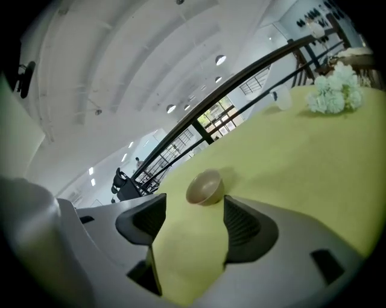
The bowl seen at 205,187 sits 27 cm from the camera.
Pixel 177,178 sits 53 cm from the camera.
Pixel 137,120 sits 384 cm from the camera.
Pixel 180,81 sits 395 cm from the camera.
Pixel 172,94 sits 455 cm from the camera.
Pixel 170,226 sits 24 cm from the camera.
